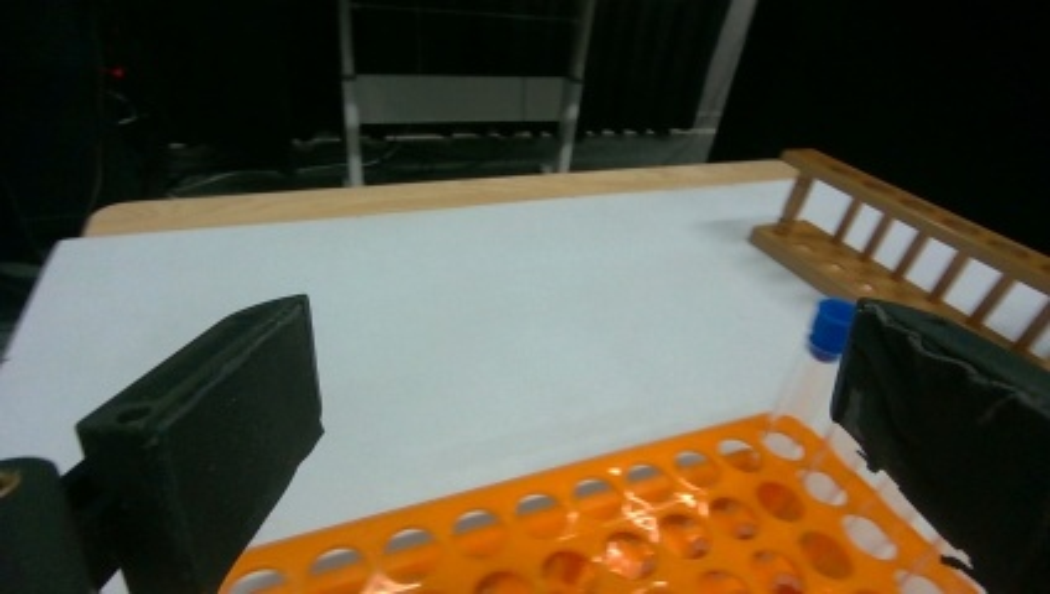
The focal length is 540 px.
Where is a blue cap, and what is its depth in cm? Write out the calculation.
Location: (833, 320)
Endpoints: (821, 361), (838, 301)
Span in the image = sqrt((838 - 821)**2 + (361 - 301)**2) = 62 px
Real span ~ 2.2 cm
Depth = focal length * real span / span in the image = 540 * 2.2 / 62 = 19.2 cm
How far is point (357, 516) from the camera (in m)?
0.231
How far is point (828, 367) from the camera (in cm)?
19.8
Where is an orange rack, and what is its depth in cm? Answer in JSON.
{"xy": [697, 513], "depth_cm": 19.4}
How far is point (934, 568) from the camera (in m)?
0.186
